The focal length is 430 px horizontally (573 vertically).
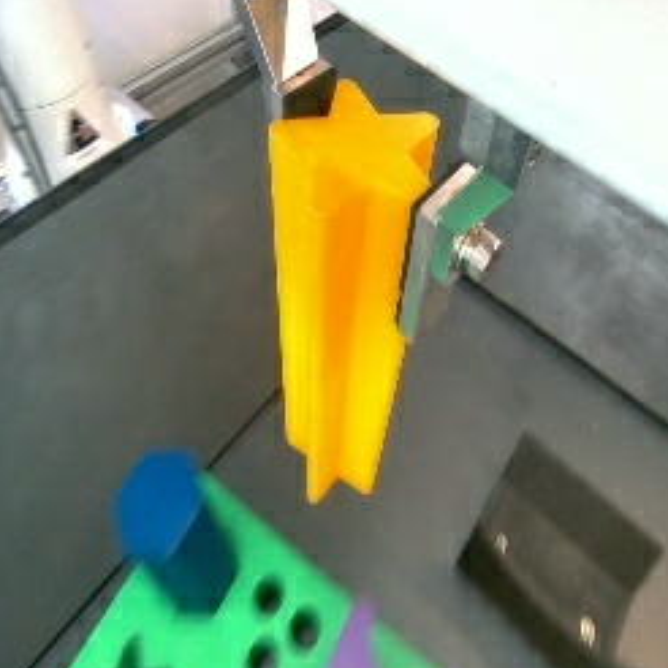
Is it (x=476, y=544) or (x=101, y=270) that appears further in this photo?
(x=101, y=270)

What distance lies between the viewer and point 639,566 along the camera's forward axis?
1.115ft

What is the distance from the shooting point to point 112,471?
1.150 ft

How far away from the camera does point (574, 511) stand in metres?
0.36

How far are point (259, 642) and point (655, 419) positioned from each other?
414 millimetres

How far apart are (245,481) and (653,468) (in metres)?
0.39

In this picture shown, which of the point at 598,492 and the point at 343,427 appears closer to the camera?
the point at 343,427

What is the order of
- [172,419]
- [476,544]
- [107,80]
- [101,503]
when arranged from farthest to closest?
1. [107,80]
2. [172,419]
3. [101,503]
4. [476,544]

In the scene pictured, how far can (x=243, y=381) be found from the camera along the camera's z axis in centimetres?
41.7

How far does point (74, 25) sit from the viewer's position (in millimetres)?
434

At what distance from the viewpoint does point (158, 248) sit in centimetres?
37.3

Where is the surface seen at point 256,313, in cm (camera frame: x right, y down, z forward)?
(-7.7, -1.5, 42.5)

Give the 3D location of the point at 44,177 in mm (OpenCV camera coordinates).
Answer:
(-306, -124, 444)

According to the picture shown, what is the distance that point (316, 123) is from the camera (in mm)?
135

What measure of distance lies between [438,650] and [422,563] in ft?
0.17

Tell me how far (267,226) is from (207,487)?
7.86 inches

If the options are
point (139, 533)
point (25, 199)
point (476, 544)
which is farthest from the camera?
point (25, 199)

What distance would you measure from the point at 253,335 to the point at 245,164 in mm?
127

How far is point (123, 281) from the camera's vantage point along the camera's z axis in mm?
356

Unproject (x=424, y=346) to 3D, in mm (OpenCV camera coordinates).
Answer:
(101, 10, 474)

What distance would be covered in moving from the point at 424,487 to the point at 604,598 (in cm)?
15.5

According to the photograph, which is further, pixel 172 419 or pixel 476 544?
pixel 172 419

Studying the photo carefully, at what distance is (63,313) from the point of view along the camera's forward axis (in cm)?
33.1
